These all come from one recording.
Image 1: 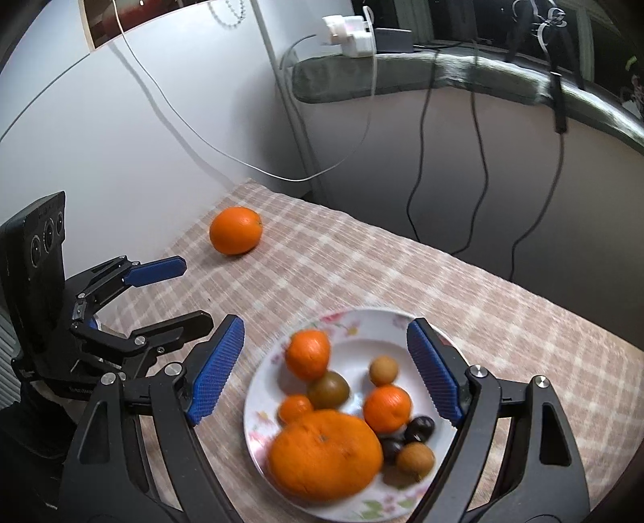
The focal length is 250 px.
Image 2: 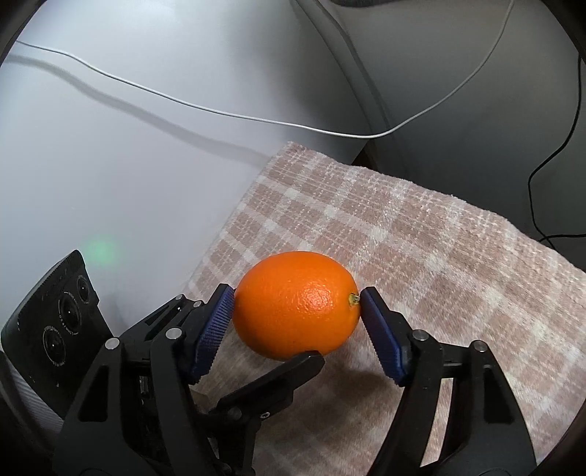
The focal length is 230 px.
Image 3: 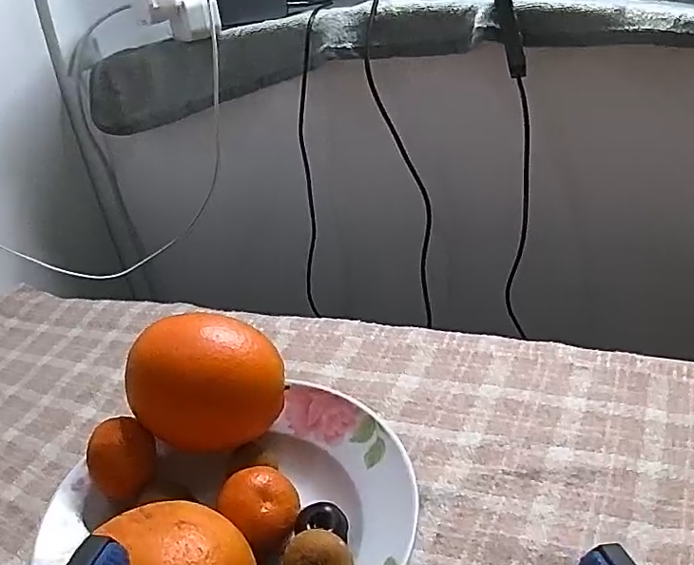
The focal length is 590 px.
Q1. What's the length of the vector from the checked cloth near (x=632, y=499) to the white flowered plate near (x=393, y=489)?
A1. 11.3 centimeters

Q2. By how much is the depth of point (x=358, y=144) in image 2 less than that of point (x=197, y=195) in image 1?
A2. 5.6 centimeters

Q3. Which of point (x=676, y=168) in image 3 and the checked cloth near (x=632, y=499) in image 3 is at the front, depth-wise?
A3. The checked cloth near (x=632, y=499) in image 3

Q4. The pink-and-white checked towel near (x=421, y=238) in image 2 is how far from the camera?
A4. 13.3 centimeters

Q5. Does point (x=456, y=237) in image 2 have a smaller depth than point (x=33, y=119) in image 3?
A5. Yes

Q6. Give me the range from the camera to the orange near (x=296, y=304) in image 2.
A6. 9.2 centimeters

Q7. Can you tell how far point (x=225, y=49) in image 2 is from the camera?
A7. 16.6 centimeters

